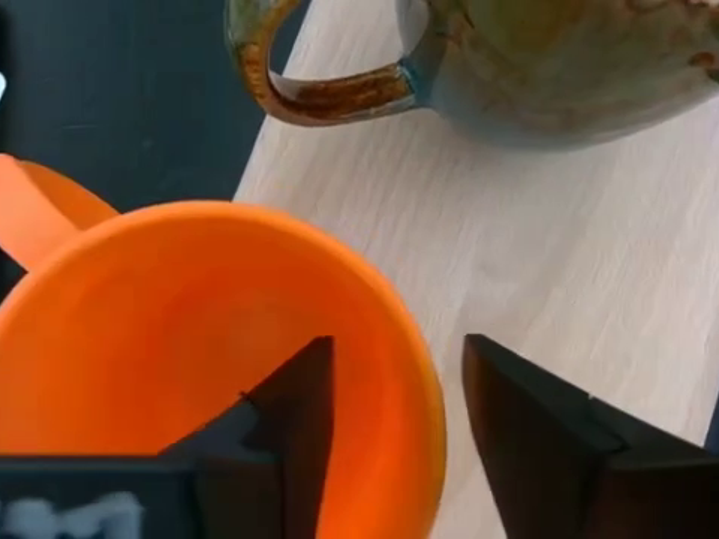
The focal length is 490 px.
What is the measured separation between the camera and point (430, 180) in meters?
0.187

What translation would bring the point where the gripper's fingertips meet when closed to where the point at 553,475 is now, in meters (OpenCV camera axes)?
(0.018, 0.010, -0.042)

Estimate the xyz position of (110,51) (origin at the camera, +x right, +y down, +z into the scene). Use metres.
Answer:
(-0.119, -0.104, 0.227)

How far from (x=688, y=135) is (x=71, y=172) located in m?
0.269

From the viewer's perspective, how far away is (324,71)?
0.627ft

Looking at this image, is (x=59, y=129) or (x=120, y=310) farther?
(x=59, y=129)

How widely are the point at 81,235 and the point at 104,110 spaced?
0.171 m

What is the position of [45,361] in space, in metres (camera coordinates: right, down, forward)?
(-0.062, 0.018, 0.094)

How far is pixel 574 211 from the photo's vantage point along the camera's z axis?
0.190 metres

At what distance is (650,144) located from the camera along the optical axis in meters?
0.195

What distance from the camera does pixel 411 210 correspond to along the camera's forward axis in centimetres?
18.5

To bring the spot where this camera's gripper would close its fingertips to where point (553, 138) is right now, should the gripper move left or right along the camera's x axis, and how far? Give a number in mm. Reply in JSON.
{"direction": "right", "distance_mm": 43}

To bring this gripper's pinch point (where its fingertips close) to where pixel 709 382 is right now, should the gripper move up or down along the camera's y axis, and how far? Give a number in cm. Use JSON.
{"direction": "down", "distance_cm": 2.5}

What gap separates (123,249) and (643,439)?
9.1cm

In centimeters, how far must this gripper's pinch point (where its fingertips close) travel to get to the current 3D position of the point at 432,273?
7.8

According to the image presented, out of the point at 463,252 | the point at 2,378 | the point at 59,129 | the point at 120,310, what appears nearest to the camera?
the point at 2,378

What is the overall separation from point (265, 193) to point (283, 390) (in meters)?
0.123

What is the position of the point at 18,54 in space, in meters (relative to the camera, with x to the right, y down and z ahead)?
(-0.162, -0.102, 0.224)

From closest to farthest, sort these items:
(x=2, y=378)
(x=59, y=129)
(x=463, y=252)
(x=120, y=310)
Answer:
(x=2, y=378), (x=120, y=310), (x=463, y=252), (x=59, y=129)

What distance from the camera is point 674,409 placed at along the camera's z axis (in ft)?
0.606

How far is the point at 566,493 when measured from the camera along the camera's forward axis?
0.064 m

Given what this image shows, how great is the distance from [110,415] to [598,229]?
17.8 centimetres

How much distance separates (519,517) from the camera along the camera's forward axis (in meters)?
0.078

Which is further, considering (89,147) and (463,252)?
(89,147)

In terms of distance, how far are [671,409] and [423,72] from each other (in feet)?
0.511

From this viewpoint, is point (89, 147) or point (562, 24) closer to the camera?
point (562, 24)

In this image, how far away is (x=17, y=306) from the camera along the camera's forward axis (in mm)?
83
